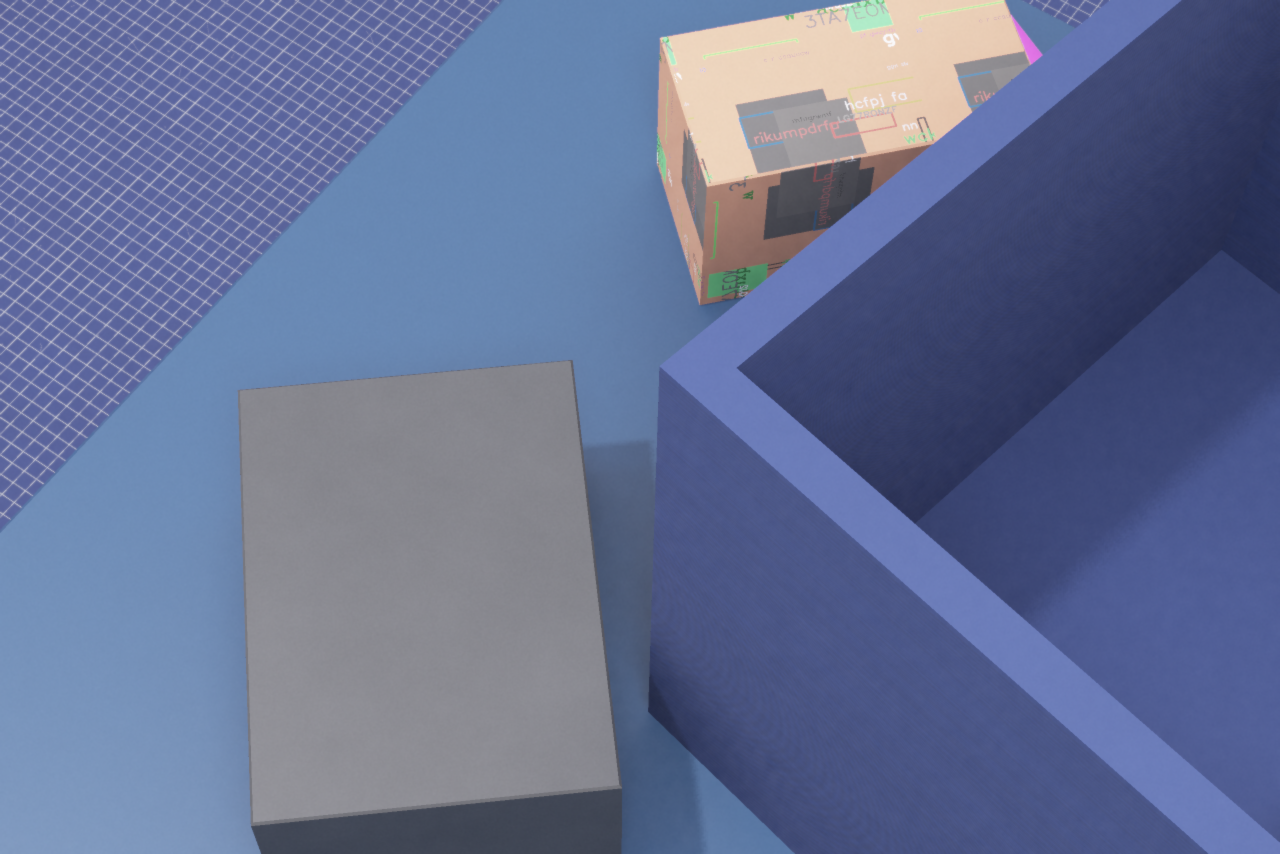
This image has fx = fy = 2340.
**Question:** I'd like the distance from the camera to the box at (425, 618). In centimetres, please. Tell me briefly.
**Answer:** Estimated at 72.6 cm.

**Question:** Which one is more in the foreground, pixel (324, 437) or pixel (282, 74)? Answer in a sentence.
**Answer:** Pixel (324, 437) is the nearer one.

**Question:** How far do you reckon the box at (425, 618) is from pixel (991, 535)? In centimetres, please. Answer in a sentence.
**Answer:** The distance is about 21.2 cm.

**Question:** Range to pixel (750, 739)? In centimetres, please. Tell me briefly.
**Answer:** Approximately 72.4 cm.

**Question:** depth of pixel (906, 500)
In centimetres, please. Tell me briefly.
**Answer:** Around 79.3 cm.

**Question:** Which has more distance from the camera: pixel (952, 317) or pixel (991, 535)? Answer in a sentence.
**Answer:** It would be pixel (991, 535).

